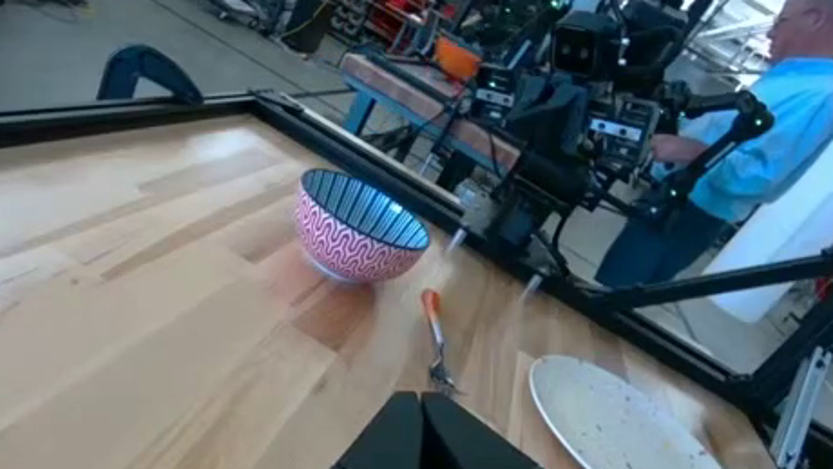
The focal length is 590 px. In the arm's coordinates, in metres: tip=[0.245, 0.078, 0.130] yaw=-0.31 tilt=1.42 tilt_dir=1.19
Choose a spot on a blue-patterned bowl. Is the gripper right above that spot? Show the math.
Blue-patterned bowl: at (364, 239)
Going straight down, the gripper lands: below the image
Gap right in the image ≈ 0.024 m
Gap up in the image ≈ 0.329 m
Image right, in the arm's axes = (cos(yaw), sin(yaw)) = (cos(-0.31), sin(-0.31)) = (0.952, -0.305)
Image up, in the arm's axes = (-sin(yaw), cos(yaw)) = (0.305, 0.952)
Move = gap right × image right + gap up × image up = 0.024 × (0.952, -0.305) + 0.329 × (0.305, 0.952) = (0.123, 0.306) m
Target = tip + move = (0.245, 0.078) + (0.123, 0.306) = (0.368, 0.384) m
Length of the move = √(0.123² + 0.306²) = 0.330 m
Lined up (within 0.02 m)? 0.330 ≥ 0.02, so no
